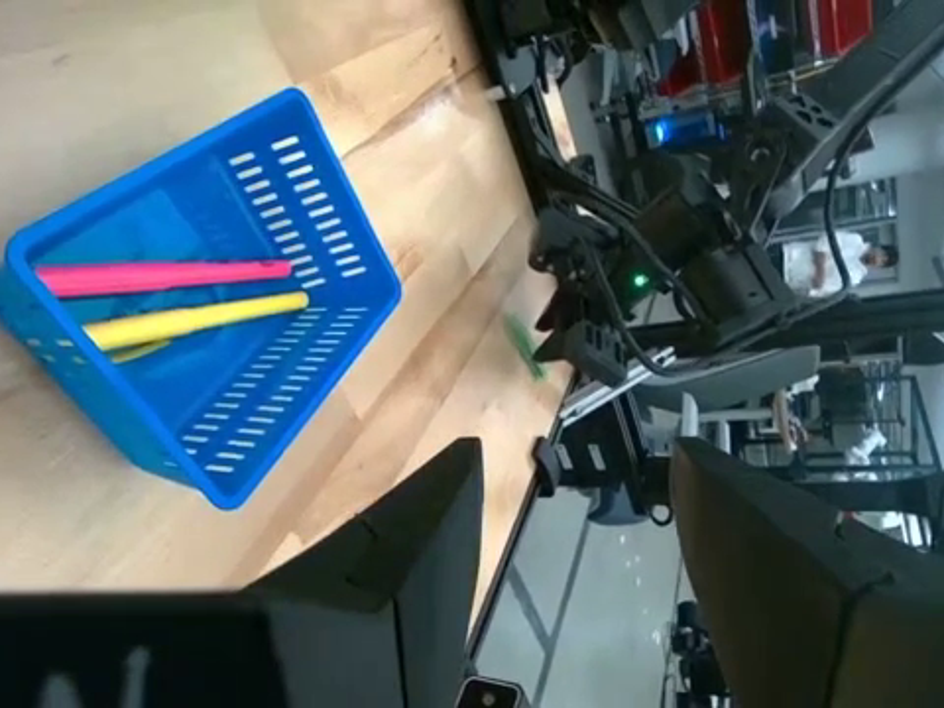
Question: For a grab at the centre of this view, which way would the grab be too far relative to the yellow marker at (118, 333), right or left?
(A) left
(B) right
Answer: B

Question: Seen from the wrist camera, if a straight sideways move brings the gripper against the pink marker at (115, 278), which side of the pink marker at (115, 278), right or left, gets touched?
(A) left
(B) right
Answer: B

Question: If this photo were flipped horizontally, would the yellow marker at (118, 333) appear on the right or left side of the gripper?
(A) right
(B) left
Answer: A

